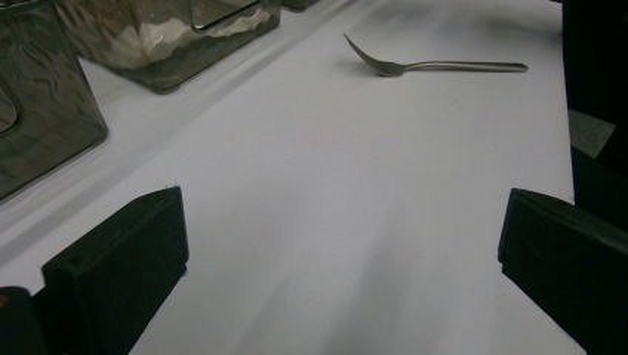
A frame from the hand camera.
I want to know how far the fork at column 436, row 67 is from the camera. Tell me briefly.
The camera is 290 mm from the fork at column 436, row 67.
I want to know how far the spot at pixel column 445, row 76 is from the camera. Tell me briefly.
The camera is 284 mm from the spot at pixel column 445, row 76.
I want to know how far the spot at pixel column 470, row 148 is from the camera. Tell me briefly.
The camera is 224 mm from the spot at pixel column 470, row 148.
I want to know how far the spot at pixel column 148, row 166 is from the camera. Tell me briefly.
The camera is 180 mm from the spot at pixel column 148, row 166.
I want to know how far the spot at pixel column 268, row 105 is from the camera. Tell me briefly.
The camera is 228 mm from the spot at pixel column 268, row 105.
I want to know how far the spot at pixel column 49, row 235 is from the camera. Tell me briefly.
The camera is 147 mm from the spot at pixel column 49, row 235.
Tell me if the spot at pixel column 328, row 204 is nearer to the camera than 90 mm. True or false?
False.
